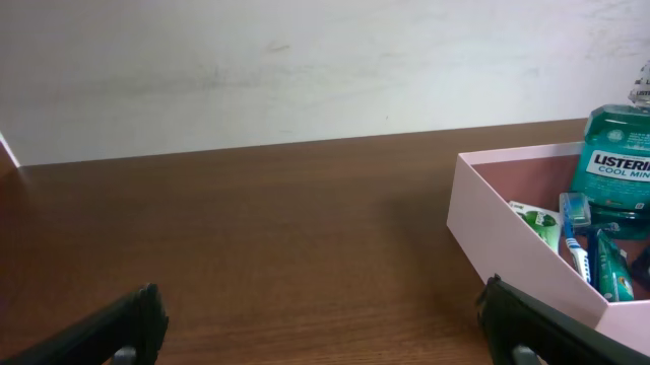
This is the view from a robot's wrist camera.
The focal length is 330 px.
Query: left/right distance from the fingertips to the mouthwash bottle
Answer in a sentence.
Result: The left-right offset of the mouthwash bottle with respect to the end effector is 284 millimeters right.
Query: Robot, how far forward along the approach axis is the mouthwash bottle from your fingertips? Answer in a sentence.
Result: To be level with the mouthwash bottle, the gripper must still advance 224 millimeters.
